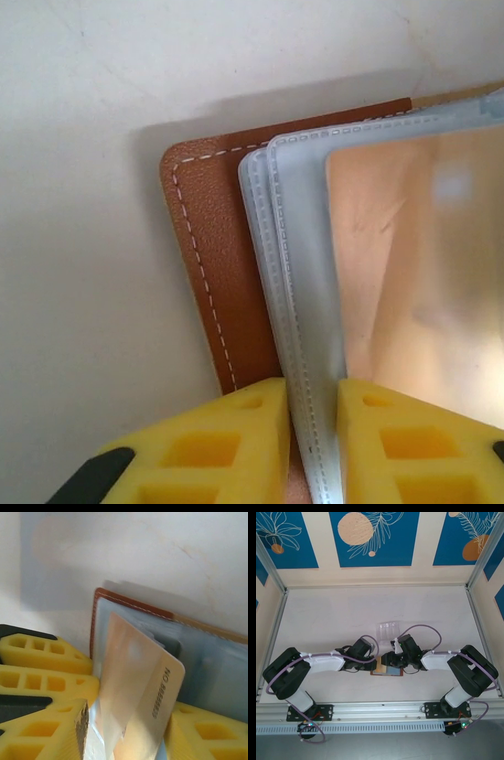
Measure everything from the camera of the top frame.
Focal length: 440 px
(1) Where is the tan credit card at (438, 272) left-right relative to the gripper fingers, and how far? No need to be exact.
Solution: Something like 3 centimetres to the right.
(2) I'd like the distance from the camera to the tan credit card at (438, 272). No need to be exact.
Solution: That's 9 centimetres.
